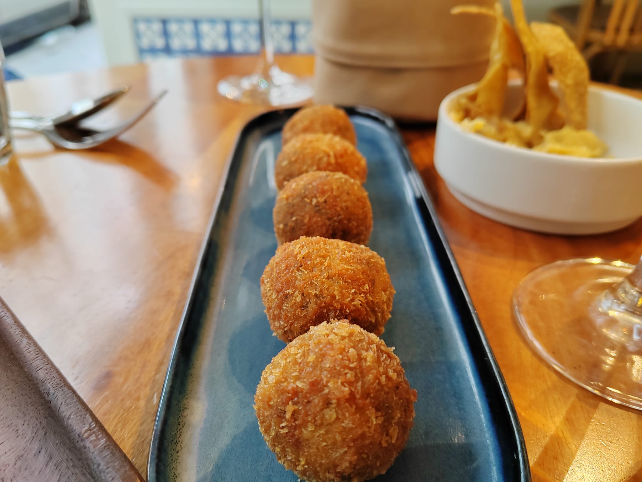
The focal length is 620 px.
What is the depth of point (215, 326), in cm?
26.9
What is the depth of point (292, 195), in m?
0.296
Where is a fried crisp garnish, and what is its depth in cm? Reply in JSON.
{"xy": [497, 66], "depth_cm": 33.9}
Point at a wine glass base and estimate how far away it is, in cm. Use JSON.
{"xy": [267, 88], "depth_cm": 49.5}
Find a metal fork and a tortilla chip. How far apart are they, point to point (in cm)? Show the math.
Metal fork: pixel (76, 131), depth ≈ 42.5 cm
Tortilla chip: pixel (566, 71), depth ≈ 33.0 cm
Gap across the image ≈ 29.8 cm
Depth gap = 42.5 - 33.0 = 9.5 cm
Total distance = √(gap across the image² + depth gap²) = √(29.8² + 9.5²) = 31.3 cm
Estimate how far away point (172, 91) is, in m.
0.496
